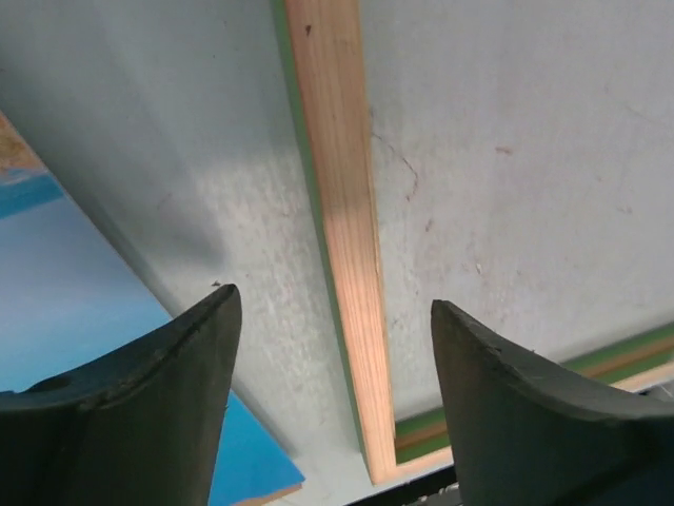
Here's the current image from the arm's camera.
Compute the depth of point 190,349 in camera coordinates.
About 9.9 cm from the camera.

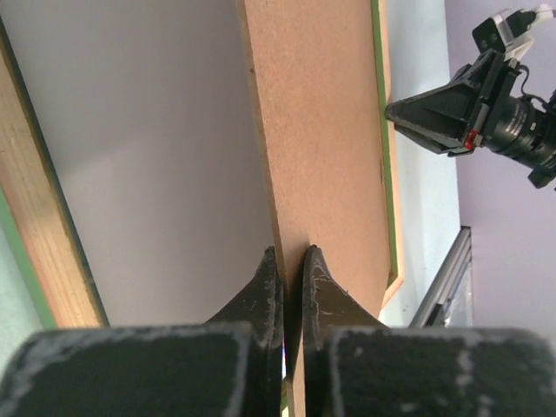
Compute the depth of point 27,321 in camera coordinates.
About 16.0 cm from the camera.

